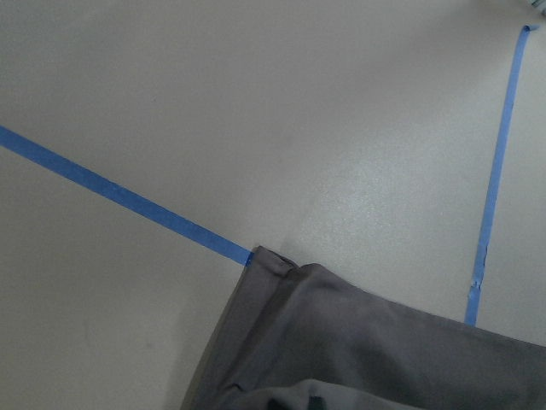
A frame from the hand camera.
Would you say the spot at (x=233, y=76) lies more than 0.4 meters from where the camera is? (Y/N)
N.
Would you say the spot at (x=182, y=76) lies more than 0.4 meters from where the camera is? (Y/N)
N.
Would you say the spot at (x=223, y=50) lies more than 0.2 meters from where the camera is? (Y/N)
Y.
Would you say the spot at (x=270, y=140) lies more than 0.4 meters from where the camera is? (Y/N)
N.
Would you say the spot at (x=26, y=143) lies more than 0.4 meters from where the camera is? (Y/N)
N.
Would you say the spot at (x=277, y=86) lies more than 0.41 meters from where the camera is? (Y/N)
N.
